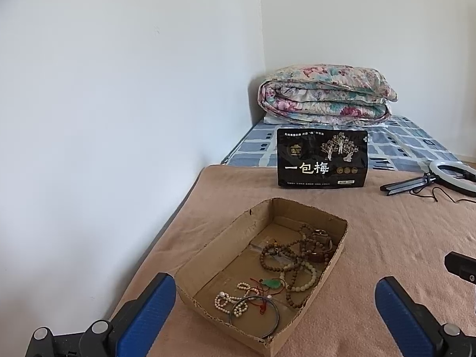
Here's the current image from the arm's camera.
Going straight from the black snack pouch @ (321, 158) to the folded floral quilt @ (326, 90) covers 73.5 centimeters.
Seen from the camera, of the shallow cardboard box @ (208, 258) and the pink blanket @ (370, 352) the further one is the shallow cardboard box.
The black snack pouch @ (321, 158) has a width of 15.4 centimeters.
